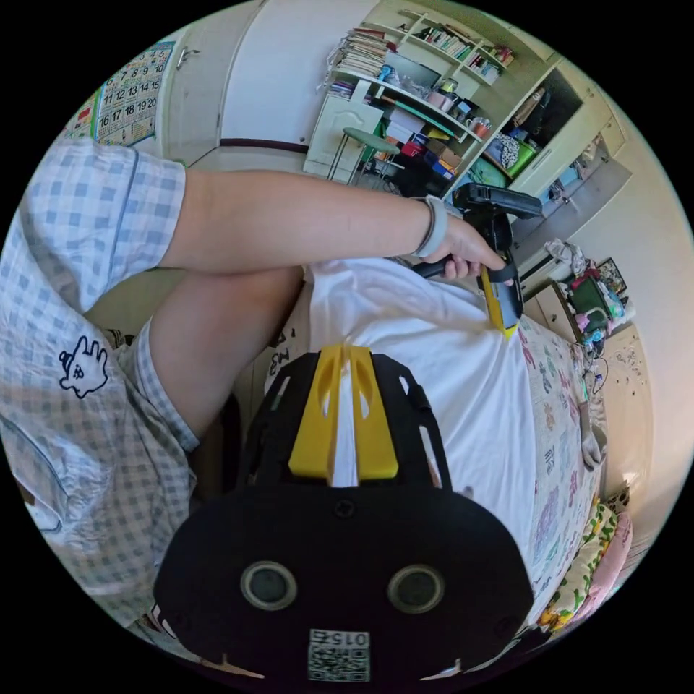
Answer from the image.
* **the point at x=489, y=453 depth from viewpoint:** 27 cm
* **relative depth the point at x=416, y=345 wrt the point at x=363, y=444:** 19 cm
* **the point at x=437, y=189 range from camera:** 141 cm
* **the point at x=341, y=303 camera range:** 25 cm
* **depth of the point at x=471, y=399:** 28 cm
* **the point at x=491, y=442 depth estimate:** 28 cm
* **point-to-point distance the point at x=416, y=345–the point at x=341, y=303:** 11 cm
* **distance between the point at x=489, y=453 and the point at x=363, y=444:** 35 cm
